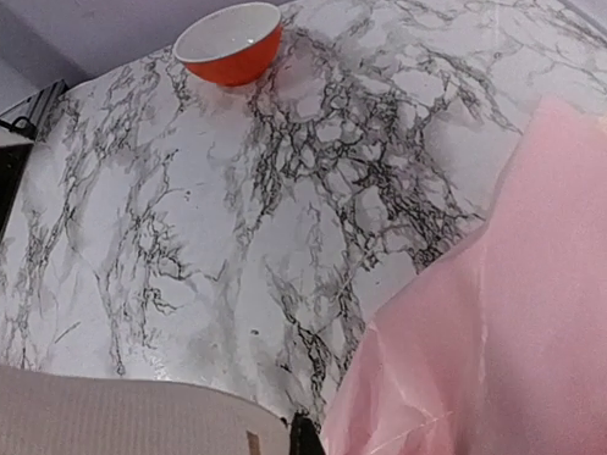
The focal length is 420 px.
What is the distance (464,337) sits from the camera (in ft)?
0.455

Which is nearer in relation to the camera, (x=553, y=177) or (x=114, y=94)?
(x=553, y=177)

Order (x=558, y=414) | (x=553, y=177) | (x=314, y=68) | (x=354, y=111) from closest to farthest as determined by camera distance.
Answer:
1. (x=558, y=414)
2. (x=553, y=177)
3. (x=354, y=111)
4. (x=314, y=68)

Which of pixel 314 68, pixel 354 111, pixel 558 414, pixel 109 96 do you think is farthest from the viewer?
pixel 109 96

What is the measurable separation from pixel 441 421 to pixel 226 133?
307 millimetres

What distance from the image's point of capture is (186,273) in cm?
29.6

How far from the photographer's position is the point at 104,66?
59.6 cm

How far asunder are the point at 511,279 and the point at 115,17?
632mm

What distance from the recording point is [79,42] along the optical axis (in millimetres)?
551

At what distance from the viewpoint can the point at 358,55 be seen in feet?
1.333

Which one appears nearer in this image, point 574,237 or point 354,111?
point 574,237

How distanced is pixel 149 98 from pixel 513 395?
0.471 m

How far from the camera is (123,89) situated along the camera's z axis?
0.492 m

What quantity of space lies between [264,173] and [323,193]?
5.6 centimetres

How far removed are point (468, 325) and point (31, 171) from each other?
0.510 meters

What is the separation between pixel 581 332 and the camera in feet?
0.395

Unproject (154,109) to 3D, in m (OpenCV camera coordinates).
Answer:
(-0.167, -0.134, 0.442)

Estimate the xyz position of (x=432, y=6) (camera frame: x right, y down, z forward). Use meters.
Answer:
(0.157, -0.262, 0.441)

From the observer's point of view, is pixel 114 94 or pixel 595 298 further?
pixel 114 94

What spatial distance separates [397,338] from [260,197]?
18.0 centimetres

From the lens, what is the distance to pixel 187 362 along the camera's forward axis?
0.834ft

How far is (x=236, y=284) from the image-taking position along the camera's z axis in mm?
281

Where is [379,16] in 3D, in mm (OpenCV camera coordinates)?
(91, -247, 448)
